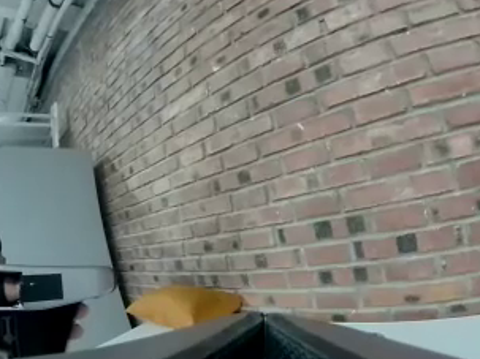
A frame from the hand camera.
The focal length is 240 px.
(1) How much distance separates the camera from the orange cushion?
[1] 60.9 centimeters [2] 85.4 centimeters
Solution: 1
